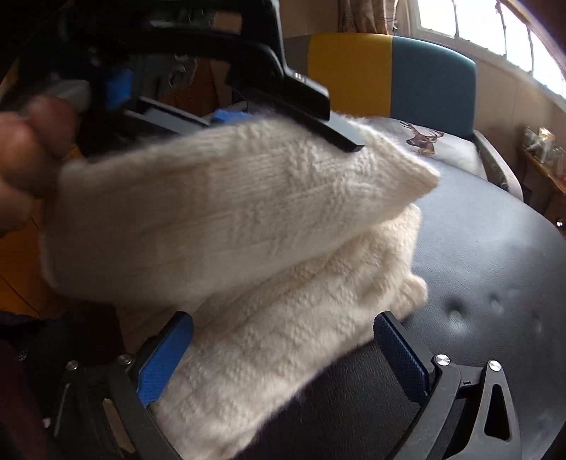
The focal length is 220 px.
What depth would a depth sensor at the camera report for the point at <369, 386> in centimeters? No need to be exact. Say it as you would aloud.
twelve centimetres

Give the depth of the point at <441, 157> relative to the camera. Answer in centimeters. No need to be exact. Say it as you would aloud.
fifty-two centimetres

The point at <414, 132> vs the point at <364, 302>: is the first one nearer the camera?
no

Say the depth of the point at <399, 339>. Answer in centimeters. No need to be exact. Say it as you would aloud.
eight centimetres

